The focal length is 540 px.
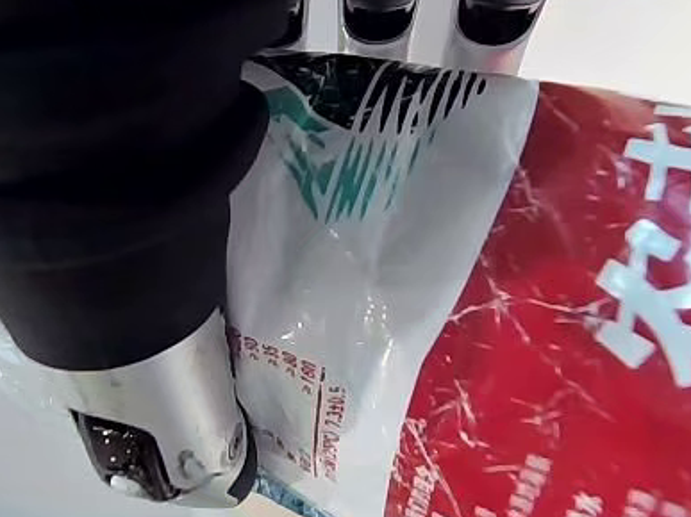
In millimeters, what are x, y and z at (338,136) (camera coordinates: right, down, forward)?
(-1, -19, 85)

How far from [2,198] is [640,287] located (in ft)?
0.242

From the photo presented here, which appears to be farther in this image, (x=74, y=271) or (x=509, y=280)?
(x=509, y=280)

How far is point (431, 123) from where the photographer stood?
8.4 centimetres

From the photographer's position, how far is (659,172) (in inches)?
3.00

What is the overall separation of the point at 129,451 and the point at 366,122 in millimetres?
61

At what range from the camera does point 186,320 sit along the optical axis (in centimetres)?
6.7

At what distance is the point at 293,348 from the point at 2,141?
49 millimetres

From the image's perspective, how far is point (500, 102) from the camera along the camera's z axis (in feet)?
0.276

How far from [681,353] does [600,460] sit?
0.052 feet

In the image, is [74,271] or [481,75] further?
[481,75]

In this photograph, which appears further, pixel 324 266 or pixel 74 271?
pixel 324 266

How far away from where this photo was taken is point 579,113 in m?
0.082

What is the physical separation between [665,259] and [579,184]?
0.014 m

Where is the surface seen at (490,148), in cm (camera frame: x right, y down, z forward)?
(2.1, -1.6, 8.1)

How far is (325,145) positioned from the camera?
8.4 centimetres

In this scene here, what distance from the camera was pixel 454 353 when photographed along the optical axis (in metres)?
0.075

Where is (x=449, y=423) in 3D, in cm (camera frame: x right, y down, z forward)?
(1.4, 2.2, 7.5)

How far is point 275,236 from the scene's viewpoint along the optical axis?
0.082m

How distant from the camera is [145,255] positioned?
0.058m
